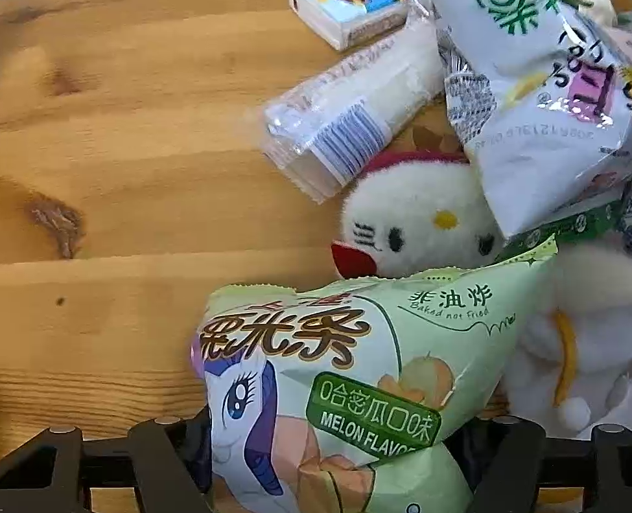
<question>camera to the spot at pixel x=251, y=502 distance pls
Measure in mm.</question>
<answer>96 millimeters.</answer>
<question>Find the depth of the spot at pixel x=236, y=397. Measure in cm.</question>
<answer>10 centimeters.</answer>
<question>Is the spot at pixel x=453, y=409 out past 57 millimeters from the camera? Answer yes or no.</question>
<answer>Yes.</answer>
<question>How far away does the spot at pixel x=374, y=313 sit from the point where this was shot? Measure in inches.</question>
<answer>4 inches.</answer>
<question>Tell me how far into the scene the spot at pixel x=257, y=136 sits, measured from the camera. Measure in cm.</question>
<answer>20 centimeters.</answer>
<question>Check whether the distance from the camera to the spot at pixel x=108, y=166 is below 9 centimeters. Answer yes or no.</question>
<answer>No.</answer>
